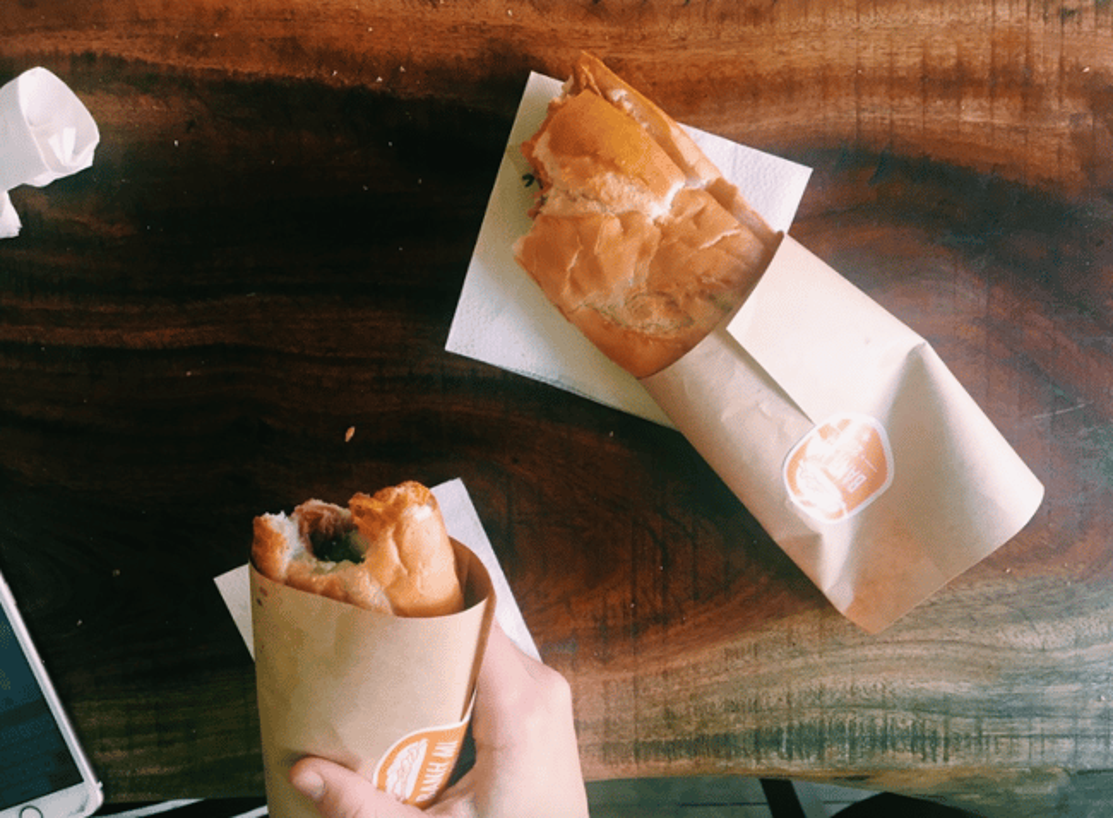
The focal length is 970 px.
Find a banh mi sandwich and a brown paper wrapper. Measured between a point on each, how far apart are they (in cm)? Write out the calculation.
Banh mi sandwich: at (634, 223), depth ≈ 40.3 cm
Brown paper wrapper: at (848, 442), depth ≈ 41.8 cm
Offset across the image ≈ 13.1 cm
Depth offset = 41.8 − 40.3 = 1.5 cm
Straight-line distance = √(offset across the image² + depth offset²) = √(13.1² + 1.5²) = 13.2 cm
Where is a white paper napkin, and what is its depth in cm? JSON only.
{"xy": [521, 303], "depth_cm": 44.6}
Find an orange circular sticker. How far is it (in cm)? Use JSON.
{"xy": [839, 468], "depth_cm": 42.1}
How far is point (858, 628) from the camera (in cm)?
46.9
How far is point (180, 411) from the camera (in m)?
0.452
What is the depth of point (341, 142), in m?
0.445
